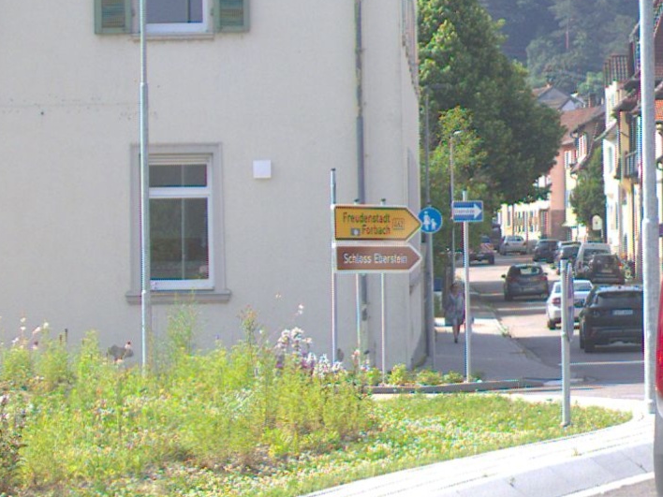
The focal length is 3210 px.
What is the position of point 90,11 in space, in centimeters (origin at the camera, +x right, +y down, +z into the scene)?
(-377, -369, 5050)

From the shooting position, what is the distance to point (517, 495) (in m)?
17.8

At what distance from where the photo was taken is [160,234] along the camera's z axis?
1988 inches

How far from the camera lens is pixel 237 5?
166 feet

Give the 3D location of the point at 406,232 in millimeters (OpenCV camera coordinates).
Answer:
(1036, -215, 44128)

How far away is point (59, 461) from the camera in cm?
1932

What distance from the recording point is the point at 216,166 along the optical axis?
166 feet

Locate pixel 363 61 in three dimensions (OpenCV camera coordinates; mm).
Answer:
(512, -2913, 50332)

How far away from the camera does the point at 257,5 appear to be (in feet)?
165

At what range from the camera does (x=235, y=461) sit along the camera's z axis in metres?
21.2

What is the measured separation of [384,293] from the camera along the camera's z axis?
5033cm

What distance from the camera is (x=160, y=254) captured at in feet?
166
